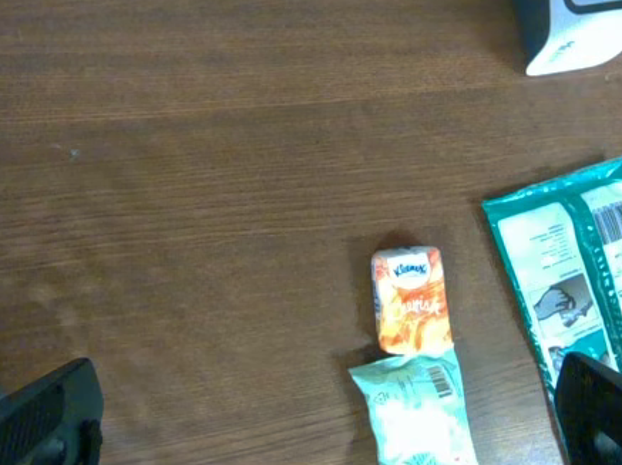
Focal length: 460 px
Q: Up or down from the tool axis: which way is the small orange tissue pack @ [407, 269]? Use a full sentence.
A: For pointing at the small orange tissue pack @ [407, 269], the required vertical shift in the gripper frame is down.
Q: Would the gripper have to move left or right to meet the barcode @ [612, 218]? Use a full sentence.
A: Aligning the TCP with the barcode @ [612, 218] requires a shift to the right.
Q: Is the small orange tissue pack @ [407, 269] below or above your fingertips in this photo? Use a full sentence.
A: In the photo, the small orange tissue pack @ [407, 269] is above the fingertips.
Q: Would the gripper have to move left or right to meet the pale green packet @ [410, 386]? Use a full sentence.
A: Aligning the TCP with the pale green packet @ [410, 386] requires a shift to the right.
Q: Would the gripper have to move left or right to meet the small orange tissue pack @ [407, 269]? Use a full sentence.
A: Aligning the TCP with the small orange tissue pack @ [407, 269] requires a shift to the right.
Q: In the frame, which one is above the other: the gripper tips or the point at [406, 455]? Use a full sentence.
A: In the frame, the gripper tips are above the point at [406, 455].
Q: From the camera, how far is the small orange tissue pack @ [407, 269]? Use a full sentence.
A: The small orange tissue pack @ [407, 269] is at a depth of 34.8 centimetres.
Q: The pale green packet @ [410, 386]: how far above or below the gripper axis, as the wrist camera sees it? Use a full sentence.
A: In the eye-in-hand camera, the up/down gap between the gripper's aim and the pale green packet @ [410, 386] is 18.5 centimetres down.
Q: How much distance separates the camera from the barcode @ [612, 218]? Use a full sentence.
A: The barcode @ [612, 218] lies at roughly 38.8 centimetres from the camera.
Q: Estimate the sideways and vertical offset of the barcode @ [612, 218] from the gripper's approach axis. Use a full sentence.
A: The in-plane displacement from the gripper axis to the barcode @ [612, 218] amounts to 23.7 centimetres right and 9.8 centimetres down.
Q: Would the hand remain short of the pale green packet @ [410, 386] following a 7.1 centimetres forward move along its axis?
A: Yep
